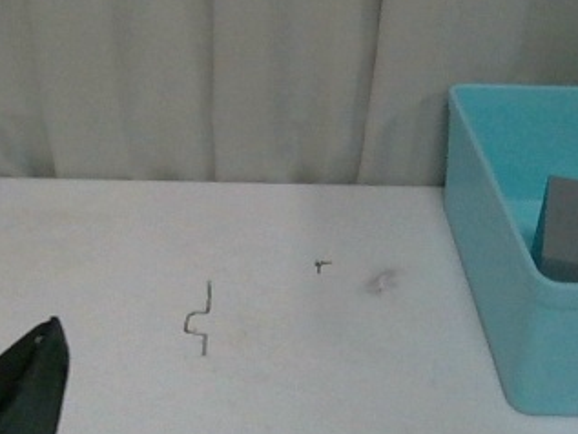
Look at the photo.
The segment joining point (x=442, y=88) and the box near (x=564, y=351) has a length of 23.5 cm.
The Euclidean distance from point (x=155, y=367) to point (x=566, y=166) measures 35.3 cm.
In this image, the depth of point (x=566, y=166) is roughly 57.7 cm.
